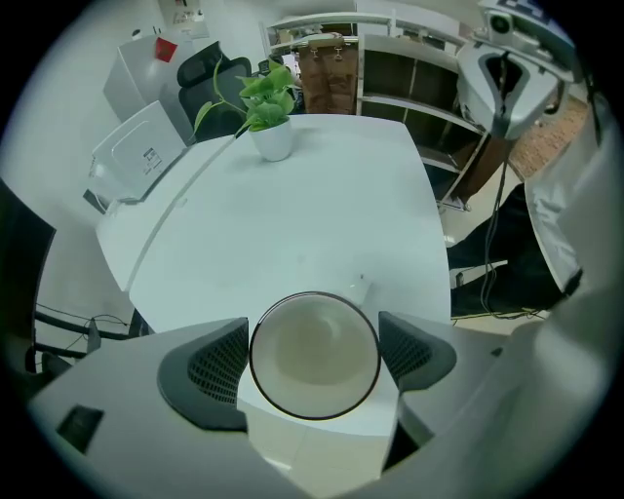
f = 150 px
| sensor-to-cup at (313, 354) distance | 9.2 cm. |
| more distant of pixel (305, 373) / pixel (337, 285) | Pixel (337, 285). |
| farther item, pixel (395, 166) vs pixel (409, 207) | Pixel (395, 166). |
